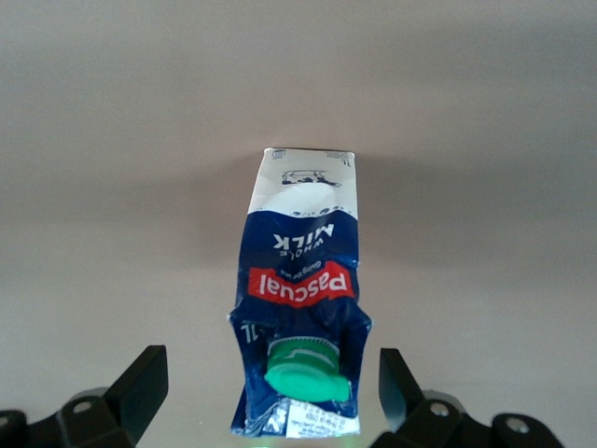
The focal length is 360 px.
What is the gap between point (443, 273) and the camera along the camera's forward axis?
0.363 m

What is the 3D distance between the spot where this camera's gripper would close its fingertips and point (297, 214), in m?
0.082

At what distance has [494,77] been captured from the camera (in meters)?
0.261

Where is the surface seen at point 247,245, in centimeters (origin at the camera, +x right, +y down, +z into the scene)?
(-2.7, 1.0, 18.6)

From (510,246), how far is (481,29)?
197 mm

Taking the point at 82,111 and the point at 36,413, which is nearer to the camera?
the point at 82,111

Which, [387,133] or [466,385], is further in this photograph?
[466,385]

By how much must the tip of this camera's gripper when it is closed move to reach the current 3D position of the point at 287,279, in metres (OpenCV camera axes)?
(0.005, -0.034, 0.010)

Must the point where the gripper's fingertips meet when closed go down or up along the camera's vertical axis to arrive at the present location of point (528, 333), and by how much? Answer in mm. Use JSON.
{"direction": "down", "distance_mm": 62}

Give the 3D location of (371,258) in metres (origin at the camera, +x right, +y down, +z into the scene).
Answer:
(0.070, 0.032, 0.357)

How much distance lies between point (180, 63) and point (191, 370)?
1.240 feet

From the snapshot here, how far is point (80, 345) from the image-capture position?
45.9cm

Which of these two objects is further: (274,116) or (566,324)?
(566,324)

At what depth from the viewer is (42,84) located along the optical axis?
281 mm

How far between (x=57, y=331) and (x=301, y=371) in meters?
0.437

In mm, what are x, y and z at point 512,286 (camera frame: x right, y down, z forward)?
(217, 62, 367)

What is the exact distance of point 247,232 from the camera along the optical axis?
0.639 feet

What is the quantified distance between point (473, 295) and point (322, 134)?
235mm

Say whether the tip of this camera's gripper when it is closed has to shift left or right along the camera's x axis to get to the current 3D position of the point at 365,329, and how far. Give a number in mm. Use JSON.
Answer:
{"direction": "right", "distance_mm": 37}

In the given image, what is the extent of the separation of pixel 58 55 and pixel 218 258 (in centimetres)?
21.3

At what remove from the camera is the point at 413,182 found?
12.23 inches

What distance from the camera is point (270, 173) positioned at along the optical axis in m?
0.251

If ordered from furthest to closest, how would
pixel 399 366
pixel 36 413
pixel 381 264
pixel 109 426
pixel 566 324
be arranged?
pixel 36 413 → pixel 566 324 → pixel 381 264 → pixel 399 366 → pixel 109 426

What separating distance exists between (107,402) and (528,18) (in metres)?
0.316

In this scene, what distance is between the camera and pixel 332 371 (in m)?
0.142

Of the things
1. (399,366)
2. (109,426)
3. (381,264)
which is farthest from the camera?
(381,264)

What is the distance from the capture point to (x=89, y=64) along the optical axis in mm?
271
